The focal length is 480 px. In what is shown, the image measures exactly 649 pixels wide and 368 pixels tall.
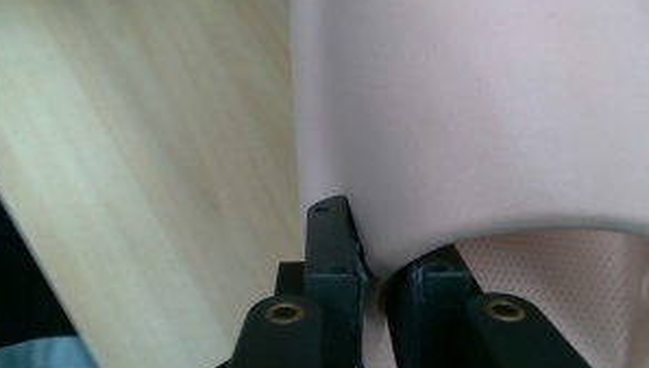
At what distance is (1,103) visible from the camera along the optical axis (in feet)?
1.07

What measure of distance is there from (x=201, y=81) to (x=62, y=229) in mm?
140

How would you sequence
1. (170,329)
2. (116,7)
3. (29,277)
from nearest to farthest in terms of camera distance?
(170,329) → (116,7) → (29,277)

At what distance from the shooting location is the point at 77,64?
13.19 inches

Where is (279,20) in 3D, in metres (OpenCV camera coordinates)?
(-0.033, -0.120, 0.352)

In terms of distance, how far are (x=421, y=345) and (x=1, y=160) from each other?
343 mm

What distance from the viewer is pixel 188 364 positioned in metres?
0.32

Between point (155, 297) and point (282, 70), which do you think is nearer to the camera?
point (155, 297)

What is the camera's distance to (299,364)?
0.207 feet

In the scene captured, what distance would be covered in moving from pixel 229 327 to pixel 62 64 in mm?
219

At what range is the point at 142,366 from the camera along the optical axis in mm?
316

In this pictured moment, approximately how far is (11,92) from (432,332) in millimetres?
354

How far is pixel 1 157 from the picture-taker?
323mm

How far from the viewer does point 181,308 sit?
32.3cm

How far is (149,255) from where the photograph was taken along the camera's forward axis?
32.6 centimetres

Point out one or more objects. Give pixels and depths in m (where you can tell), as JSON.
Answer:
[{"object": "slipper", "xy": [521, 92]}, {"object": "bench", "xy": [114, 146], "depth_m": 0.331}]

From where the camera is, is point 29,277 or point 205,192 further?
point 29,277

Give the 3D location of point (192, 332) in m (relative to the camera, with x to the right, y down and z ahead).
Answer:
(-0.090, 0.102, 0.322)
